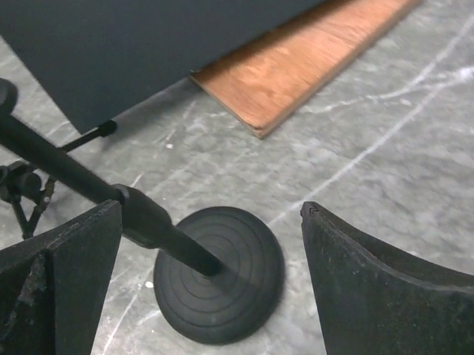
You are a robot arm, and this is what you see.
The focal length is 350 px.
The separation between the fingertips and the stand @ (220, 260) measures 5.5 inches.
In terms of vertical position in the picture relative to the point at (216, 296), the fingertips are further up.
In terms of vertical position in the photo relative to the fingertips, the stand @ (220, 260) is further down.
